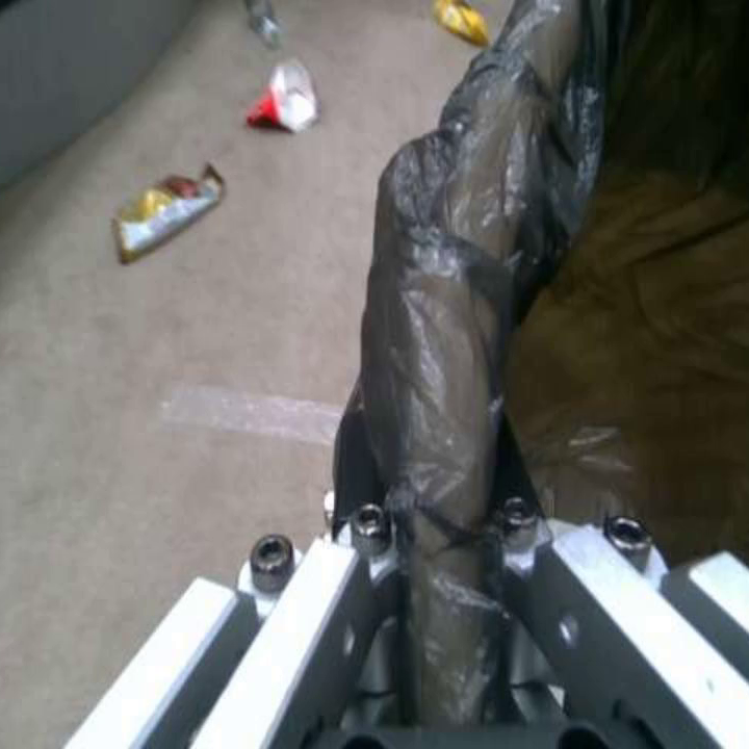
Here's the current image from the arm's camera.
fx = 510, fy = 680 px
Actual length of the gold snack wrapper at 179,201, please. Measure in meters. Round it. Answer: 0.18
